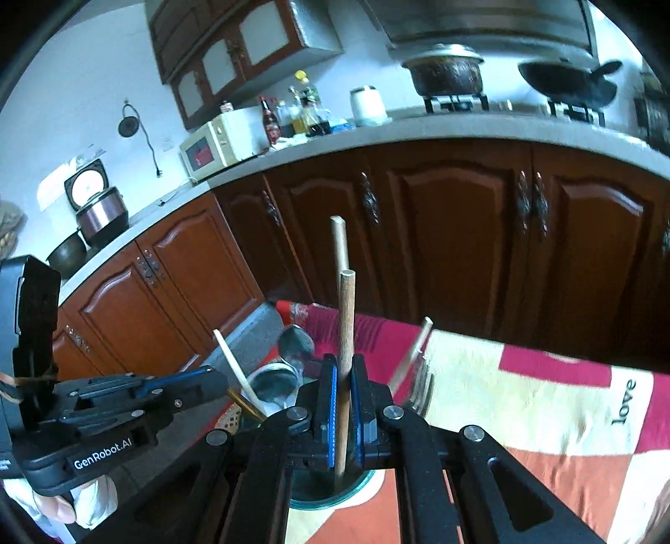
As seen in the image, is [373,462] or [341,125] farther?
[341,125]

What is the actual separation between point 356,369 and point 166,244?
110.6cm

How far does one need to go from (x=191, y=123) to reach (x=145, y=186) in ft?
1.632

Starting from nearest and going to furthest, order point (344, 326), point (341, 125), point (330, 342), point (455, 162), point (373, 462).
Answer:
point (373, 462) → point (344, 326) → point (330, 342) → point (455, 162) → point (341, 125)

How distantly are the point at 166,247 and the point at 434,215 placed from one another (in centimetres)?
101.0

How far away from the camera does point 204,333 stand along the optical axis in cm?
113.0

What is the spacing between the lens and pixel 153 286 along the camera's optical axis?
34.78 inches

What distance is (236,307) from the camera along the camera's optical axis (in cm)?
127.2

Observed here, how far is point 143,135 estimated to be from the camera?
1.005 meters

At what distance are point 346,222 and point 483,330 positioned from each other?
0.554m

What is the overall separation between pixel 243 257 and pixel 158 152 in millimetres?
949

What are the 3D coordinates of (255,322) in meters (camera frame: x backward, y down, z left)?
(-1.389, 0.144, 0.459)

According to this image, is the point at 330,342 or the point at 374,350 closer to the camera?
the point at 374,350

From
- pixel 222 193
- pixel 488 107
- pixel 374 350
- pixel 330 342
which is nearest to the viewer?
pixel 374 350

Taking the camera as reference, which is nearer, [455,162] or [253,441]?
[253,441]

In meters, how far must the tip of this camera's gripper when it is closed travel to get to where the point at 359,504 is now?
0.206

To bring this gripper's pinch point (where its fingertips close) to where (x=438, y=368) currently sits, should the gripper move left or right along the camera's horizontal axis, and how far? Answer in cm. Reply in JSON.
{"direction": "right", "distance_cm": 12.0}

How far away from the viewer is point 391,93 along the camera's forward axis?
844 millimetres

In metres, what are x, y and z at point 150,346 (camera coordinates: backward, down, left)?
(-0.906, 0.217, 0.821)

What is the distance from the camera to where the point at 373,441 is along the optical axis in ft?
0.235

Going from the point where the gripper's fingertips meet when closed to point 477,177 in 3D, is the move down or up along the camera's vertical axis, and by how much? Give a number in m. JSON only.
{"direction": "up", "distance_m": 0.302}

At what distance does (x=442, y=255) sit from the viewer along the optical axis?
65.7 centimetres

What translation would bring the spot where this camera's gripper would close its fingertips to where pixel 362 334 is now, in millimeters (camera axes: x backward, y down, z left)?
(-225, 15, -33)

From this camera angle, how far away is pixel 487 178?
45.7cm

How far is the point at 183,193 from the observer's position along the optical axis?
913mm

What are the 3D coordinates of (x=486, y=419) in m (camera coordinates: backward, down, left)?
(-0.236, 0.140, -0.171)

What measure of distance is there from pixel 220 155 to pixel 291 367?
1.307 meters
